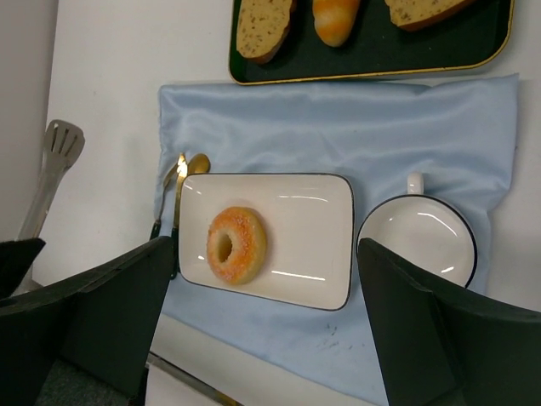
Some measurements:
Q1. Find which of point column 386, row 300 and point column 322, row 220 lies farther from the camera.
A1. point column 322, row 220

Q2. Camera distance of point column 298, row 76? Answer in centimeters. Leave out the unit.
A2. 41.1

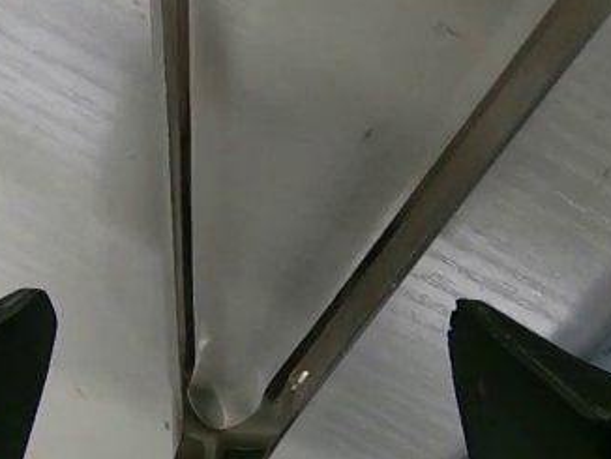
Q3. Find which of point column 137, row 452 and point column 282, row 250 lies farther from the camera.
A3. point column 137, row 452

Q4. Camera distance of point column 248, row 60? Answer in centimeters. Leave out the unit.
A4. 14.6

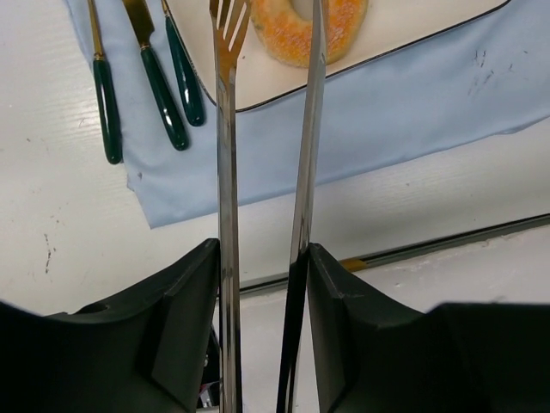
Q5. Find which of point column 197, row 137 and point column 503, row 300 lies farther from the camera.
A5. point column 503, row 300

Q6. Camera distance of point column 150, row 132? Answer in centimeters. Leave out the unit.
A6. 28.0

